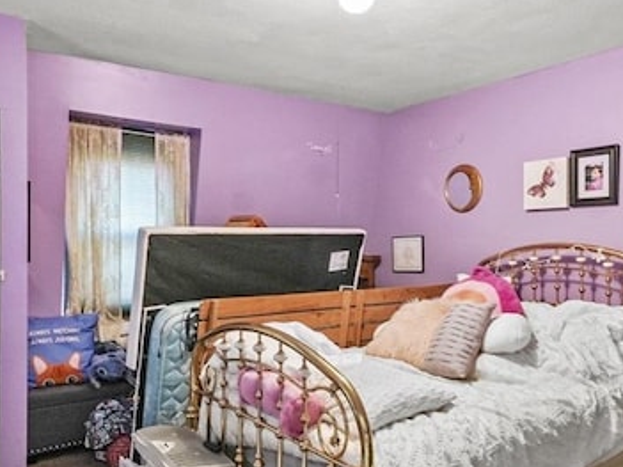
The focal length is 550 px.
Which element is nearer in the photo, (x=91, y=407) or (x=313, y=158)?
(x=91, y=407)

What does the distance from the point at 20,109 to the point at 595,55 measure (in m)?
3.36

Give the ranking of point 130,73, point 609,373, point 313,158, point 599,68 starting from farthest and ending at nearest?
point 313,158 → point 130,73 → point 599,68 → point 609,373

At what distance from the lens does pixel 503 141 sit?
391cm

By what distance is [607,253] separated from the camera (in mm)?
3212

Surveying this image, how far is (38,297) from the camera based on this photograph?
12.3ft

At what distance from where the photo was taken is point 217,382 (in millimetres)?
2601

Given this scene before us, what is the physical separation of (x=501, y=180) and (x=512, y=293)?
109 centimetres

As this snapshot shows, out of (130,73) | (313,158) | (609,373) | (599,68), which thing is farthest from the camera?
(313,158)

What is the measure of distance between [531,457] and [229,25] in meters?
2.59

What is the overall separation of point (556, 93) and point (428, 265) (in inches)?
65.7

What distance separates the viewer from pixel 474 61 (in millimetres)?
3515

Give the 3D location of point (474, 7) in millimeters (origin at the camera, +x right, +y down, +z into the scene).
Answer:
(823, -1127, 2712)

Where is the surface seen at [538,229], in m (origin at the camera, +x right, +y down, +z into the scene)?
(1.57, -0.02, 3.66)

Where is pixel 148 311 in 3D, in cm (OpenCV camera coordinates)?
(-84, 41, 299)

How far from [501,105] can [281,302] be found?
2197 millimetres

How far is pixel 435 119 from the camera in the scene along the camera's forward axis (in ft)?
14.7

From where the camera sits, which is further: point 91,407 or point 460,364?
point 91,407

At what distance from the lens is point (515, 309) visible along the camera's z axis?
3.07m

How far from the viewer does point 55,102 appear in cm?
370

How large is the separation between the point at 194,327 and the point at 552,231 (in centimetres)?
237

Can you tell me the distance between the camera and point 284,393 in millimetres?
2110

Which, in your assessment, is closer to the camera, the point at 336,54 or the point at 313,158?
the point at 336,54
